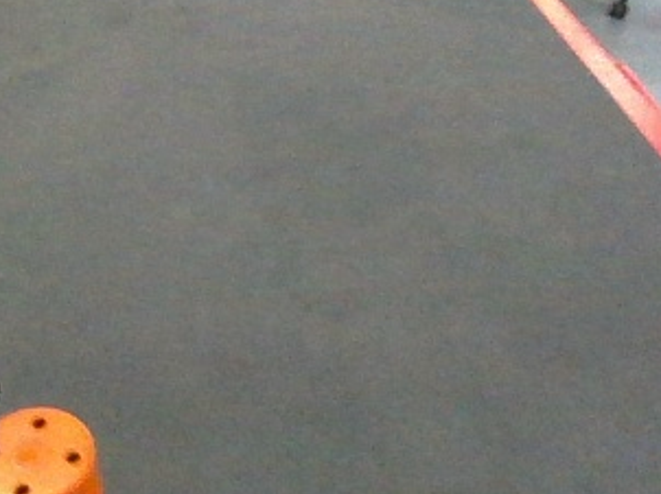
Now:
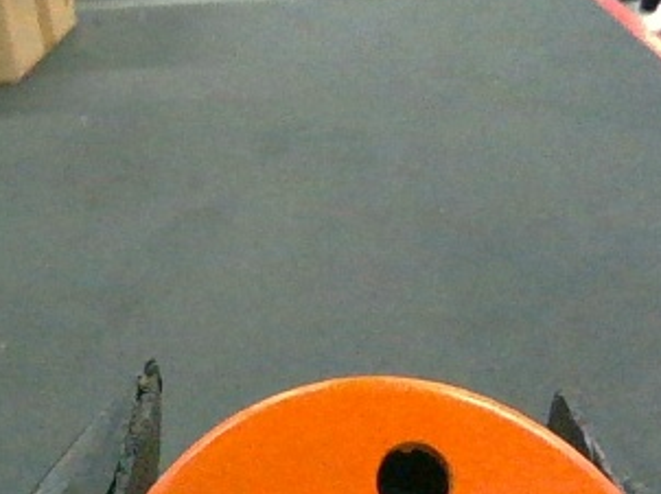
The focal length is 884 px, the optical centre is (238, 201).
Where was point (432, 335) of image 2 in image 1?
[224, 180]
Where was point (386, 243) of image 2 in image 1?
[201, 104]
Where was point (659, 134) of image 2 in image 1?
[472, 19]
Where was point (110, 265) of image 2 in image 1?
out of view
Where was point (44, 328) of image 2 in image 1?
out of view
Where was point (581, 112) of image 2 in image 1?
out of view
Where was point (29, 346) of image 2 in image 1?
out of view
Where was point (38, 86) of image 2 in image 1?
out of view
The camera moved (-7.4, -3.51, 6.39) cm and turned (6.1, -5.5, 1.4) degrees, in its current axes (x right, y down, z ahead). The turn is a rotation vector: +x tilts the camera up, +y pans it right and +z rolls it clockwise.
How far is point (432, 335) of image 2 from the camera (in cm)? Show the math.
In image 1: (224, 180)
Lens distortion: small
Corrected for the turn = (224, 180) rotated by (-6.1, 5.5, -1.4) degrees = (310, 274)
Parallax in x = 310 - 432 = -122 px
Pixels from centre = 310 - 238 = 72 px
Depth = (focal length * move right - pixels from centre * move ahead) / parallax = (884 * (-7.4) - 72 * 6.39) / (-122) = (-6541.6 - 460.08) / (-122) = -7001.68 / (-122) = 57.4 cm
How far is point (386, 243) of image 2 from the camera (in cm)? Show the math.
In image 1: (201, 104)
Lens distortion: small
Corrected for the turn = (201, 104) rotated by (-6.1, 5.5, -1.4) degrees = (285, 198)
Parallax in x = 285 - 386 = -101 px
Pixels from centre = 285 - 238 = 47 px
Depth = (focal length * move right - pixels from centre * move ahead) / parallax = (884 * (-7.4) - 47 * 6.39) / (-101) = (-6541.6 - 300.33) / (-101) = -6841.93 / (-101) = 67.7 cm
